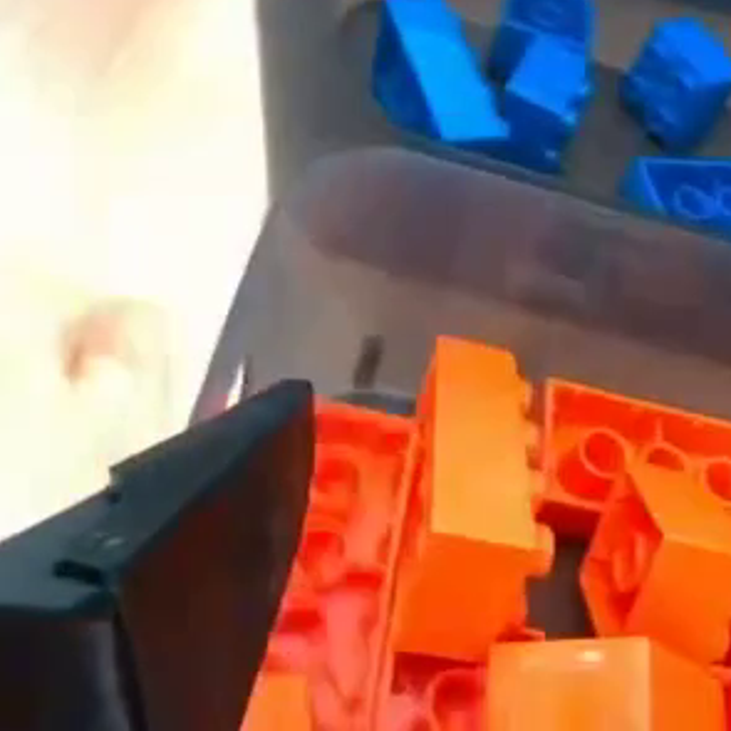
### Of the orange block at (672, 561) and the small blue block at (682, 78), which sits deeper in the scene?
the small blue block

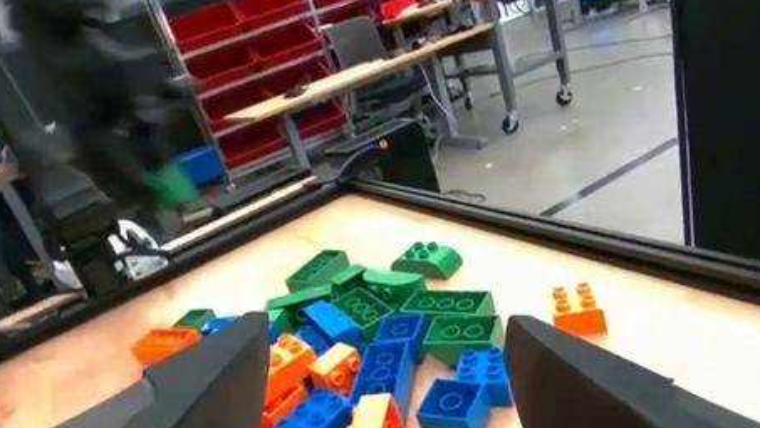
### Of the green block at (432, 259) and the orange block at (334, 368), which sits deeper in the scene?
the green block

